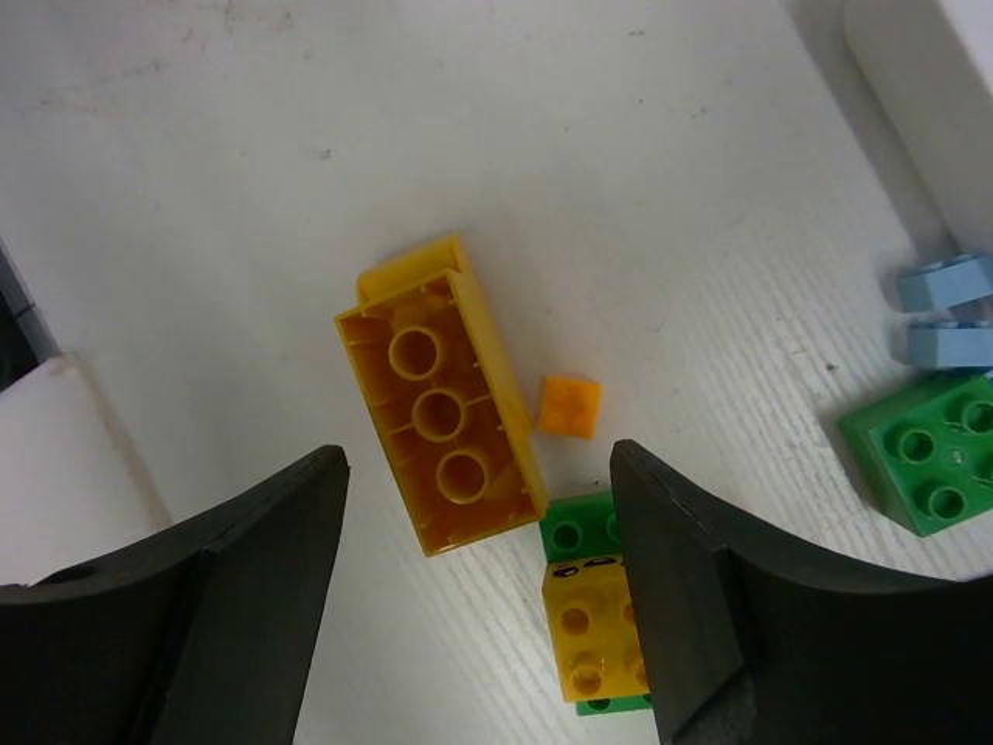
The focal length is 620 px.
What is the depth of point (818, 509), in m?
0.174
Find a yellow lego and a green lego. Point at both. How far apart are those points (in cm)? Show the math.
Yellow lego: pixel (422, 340), depth ≈ 15.0 cm
Green lego: pixel (922, 441), depth ≈ 15.0 cm
Difference in the image plane ≈ 12.6 cm
Depth difference = 15.0 - 15.0 = 0.0 cm
Total distance = √(difference in the image plane² + depth difference²) = √(12.6² + 0.0²) = 12.6 cm
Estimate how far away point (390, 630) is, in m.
0.197
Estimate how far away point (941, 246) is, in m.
0.164
